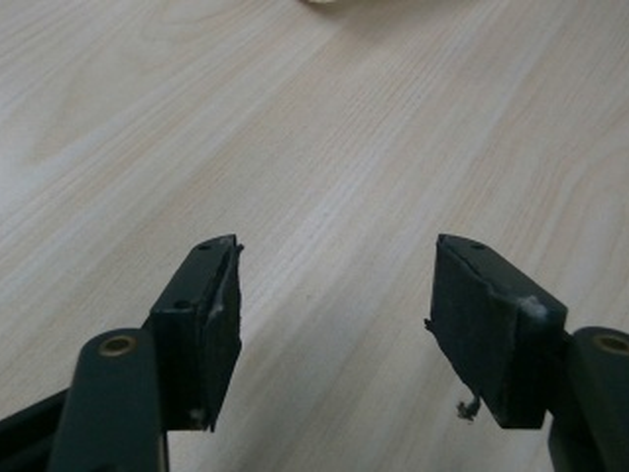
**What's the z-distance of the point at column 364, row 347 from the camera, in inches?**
~5.0 inches

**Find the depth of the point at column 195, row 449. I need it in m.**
~0.114 metres

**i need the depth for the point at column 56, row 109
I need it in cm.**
~16.8 centimetres

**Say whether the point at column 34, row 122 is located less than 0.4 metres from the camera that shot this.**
yes

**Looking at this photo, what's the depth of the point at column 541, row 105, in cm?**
~17.8 centimetres

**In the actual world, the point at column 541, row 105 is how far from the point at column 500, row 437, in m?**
~0.131 metres

